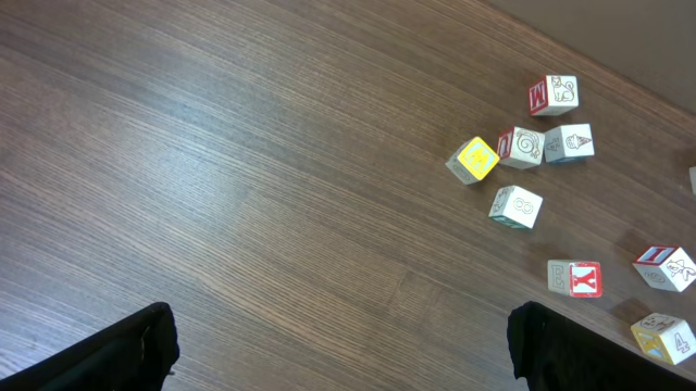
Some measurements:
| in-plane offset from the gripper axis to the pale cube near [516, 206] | right 5.9in, down 2.9in |
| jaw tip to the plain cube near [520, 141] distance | 11.3in |
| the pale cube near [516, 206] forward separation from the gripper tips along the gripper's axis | 8.1in |
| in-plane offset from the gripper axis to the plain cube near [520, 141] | right 6.1in, down 0.9in |
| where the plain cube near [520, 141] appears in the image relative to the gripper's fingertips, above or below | above |
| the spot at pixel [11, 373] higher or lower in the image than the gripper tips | lower |
